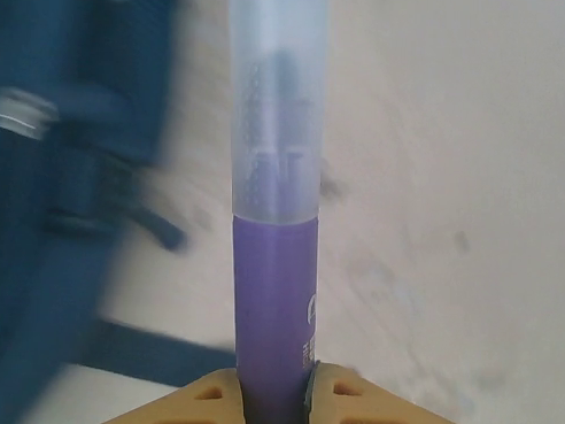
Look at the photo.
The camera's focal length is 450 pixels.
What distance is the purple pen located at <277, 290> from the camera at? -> 0.077 meters
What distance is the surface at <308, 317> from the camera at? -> 0.082 meters
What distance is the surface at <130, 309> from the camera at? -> 0.230 meters
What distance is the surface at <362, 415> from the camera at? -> 0.071 meters
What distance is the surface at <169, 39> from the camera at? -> 0.200 meters
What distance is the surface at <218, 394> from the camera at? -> 0.080 meters
